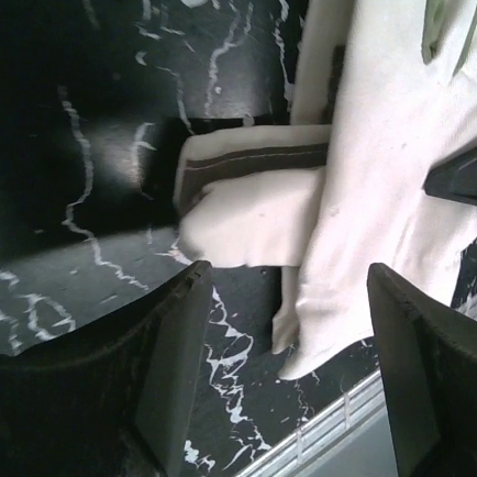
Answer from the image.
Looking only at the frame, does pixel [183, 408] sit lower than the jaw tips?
yes

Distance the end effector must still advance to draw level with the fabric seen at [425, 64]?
6.7 centimetres

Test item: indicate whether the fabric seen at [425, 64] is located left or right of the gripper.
right

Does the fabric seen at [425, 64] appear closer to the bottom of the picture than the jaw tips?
no

